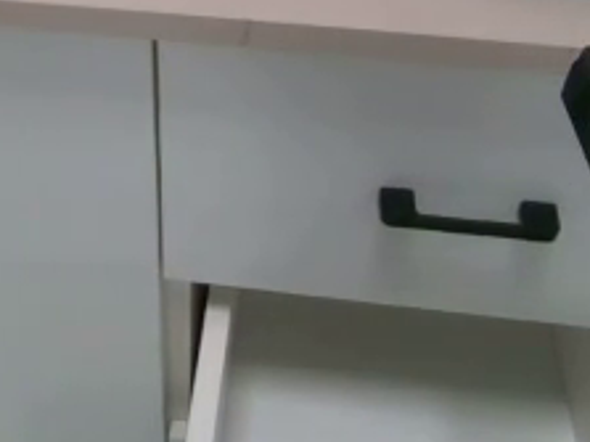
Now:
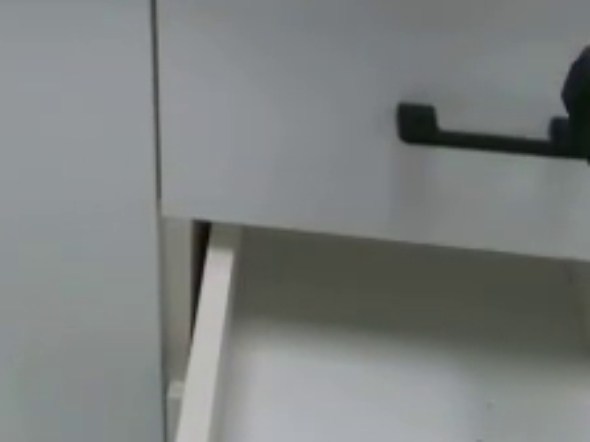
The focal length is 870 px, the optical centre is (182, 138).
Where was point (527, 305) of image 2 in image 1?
[508, 351]
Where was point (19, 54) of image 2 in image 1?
[33, 141]
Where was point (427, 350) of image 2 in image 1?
[412, 395]
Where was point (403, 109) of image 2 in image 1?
[385, 193]
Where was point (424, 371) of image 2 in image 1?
[409, 415]
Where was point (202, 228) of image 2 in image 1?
[201, 290]
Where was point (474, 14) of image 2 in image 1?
[448, 116]
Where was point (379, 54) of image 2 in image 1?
[362, 147]
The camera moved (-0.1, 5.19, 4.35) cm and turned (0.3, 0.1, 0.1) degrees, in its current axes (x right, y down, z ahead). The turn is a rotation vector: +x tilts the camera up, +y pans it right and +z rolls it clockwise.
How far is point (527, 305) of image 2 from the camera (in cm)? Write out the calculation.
Match in image 1: (508, 351)
Lens distortion: small
Corrected for the turn = (508, 351) rotated by (-0.3, -0.1, -0.1) degrees = (507, 355)
Disparity in y = 355 - 305 = 50 px
Pixels from centre = 355 - 138 = 217 px
Depth = (focal length × move down - pixels from centre × move ahead) / disparity = (870 × 5.19 - 217 × 4.35) / 50 = (4515.3 - 943.95) / 50 = 3571.35 / 50 = 71.4 cm
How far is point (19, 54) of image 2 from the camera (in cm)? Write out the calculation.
Match in image 1: (33, 141)
Lens distortion: small
Corrected for the turn = (33, 141) rotated by (-0.3, -0.1, -0.1) degrees = (31, 146)
Disparity in y = 146 - 54 = 92 px
Pixels from centre = 146 - 138 = 8 px
Depth = (focal length × move down - pixels from centre × move ahead) / disparity = (870 × 5.19 - 8 × 4.35) / 92 = (4515.3 - 34.8) / 92 = 4480.5 / 92 = 48.7 cm
